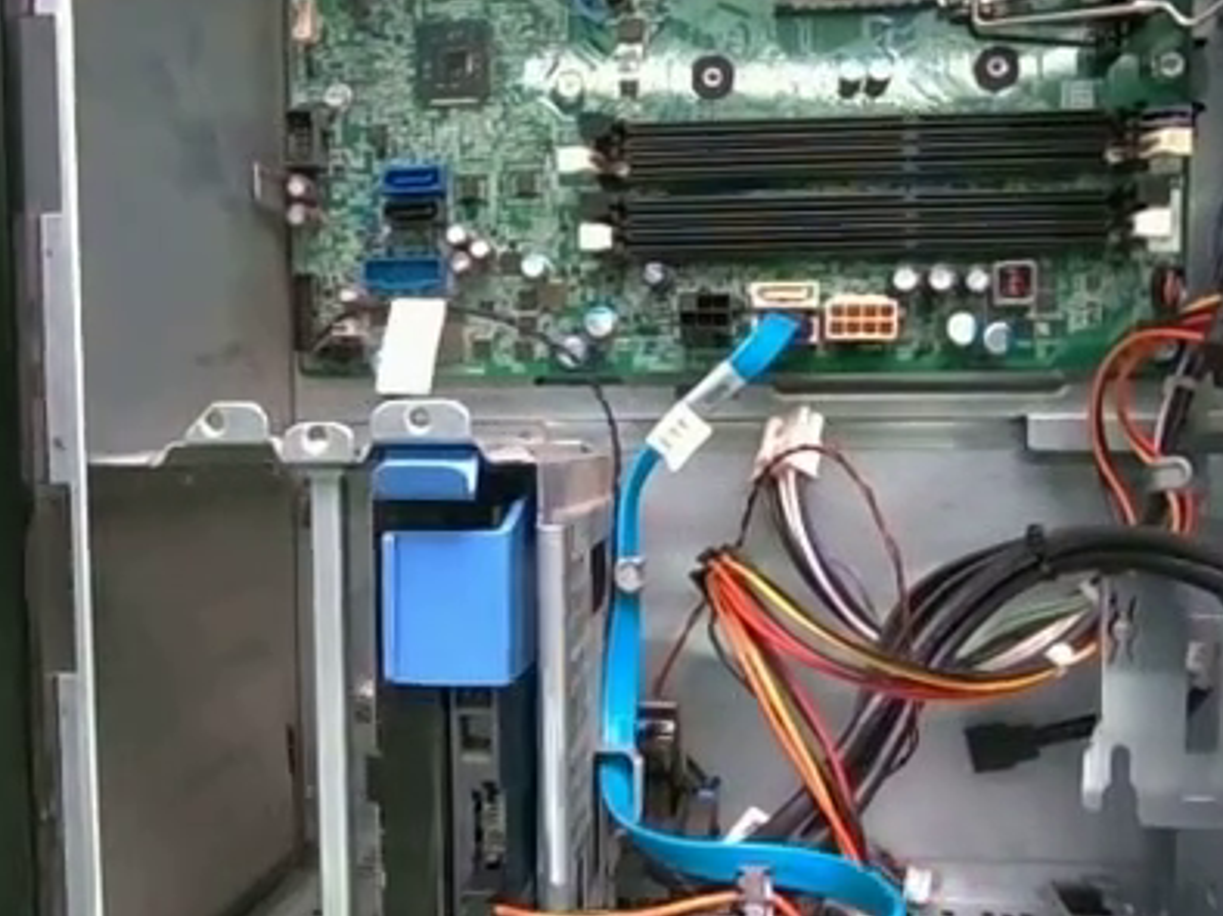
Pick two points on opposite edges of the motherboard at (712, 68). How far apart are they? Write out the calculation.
Actual size ≈ 24.1 cm
Edge pixels: (290, 68), (1193, 68)
Size in the image = 1193 - 290 = 903 px
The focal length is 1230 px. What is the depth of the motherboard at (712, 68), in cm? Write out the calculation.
Distance = focal length · actual size / size in the image = 1230 · 24.1 / 903 = 32.8 cm
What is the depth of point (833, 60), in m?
0.325
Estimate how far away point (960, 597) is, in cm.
29.6
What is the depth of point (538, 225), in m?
0.337
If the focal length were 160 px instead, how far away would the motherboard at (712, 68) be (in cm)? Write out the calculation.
Distance = focal length · actual size / size in the image = 160 · 24.1 / 903 = 4.3 cm
